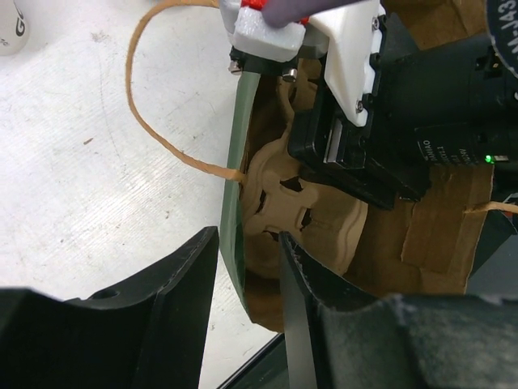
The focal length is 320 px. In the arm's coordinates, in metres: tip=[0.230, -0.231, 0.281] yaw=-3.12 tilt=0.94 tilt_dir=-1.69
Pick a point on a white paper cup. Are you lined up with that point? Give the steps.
White paper cup: pixel (13, 23)
Spot straight below the gripper: (215, 219)
Error right in the picture: about -0.223 m
Error up in the picture: about 0.210 m
Picture right, in the arm's axes = (cos(yaw), sin(yaw)) = (cos(-3.12), sin(-3.12)) = (-1.000, -0.022)
Picture up, in the arm's axes = (-sin(yaw), cos(yaw)) = (0.022, -1.000)
Move = error right * picture right + error up * picture up = -0.223 * (-1.000, -0.022) + 0.210 * (0.022, -1.000) = (0.228, -0.205) m
Goal = tip + move = (0.230, -0.231) + (0.228, -0.205) = (0.458, -0.436) m
Length of the move = sqrt(0.228^2 + (-0.205)^2) = 0.307 m
Lined up (within 0.02 m)? 0.307 >= 0.02, so no
